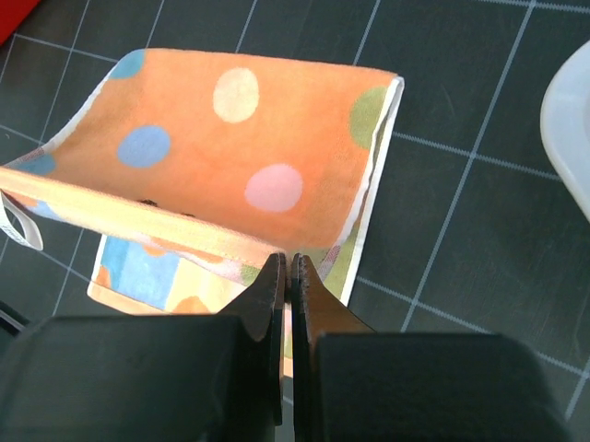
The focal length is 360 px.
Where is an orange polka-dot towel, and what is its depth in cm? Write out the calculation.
Position in the image: (222, 160)
Opposite edges: (43, 146), (377, 183)
Size in the image = sqrt((377 - 43)^2 + (183 - 146)^2) = 336 px
Actual size: about 26.3 cm
Depth = focal length * actual size / size in the image = 360 * 26.3 / 336 = 28.2 cm
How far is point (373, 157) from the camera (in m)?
0.260
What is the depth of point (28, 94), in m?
0.411
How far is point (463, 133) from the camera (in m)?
0.248
